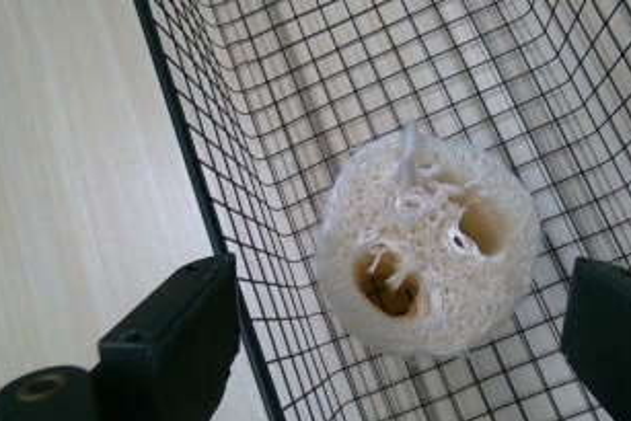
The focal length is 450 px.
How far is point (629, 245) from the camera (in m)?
0.19
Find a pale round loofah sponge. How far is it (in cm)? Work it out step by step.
Location: (428, 241)
Opposite edges: (385, 352), (465, 145)
Size in pixels = √((465 - 385)² + (352 - 145)²) = 222 px
Actual size ≈ 5.9 cm
Depth = focal length · actual size / size in pixels = 450 · 5.9 / 222 = 12.0 cm
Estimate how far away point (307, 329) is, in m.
0.20
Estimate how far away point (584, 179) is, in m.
0.19
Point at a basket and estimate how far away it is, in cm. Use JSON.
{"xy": [576, 85], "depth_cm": 19.9}
